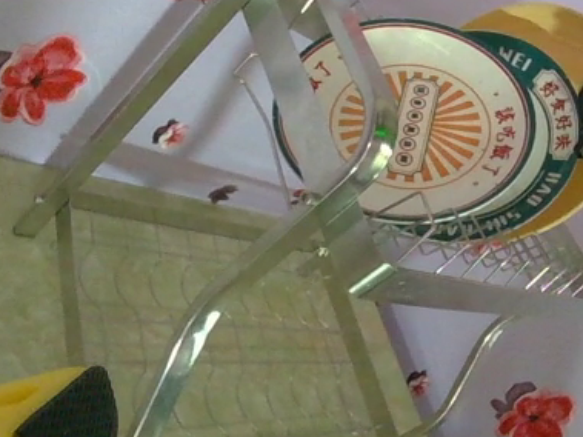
What forward distance along the approach axis separates the fingertips from the dish rack seen at (353, 66)?
A. 24.5 centimetres B. 109.3 centimetres C. 66.4 centimetres D. 40.4 centimetres
=> A
the teal-rimmed plate seen at (548, 151) less than 68 centimetres from the end effector fingertips
A. Yes B. No
=> A
pointing line of jaws within 2 centimetres of the dish rack seen at (353, 66)
A. No B. Yes
=> A
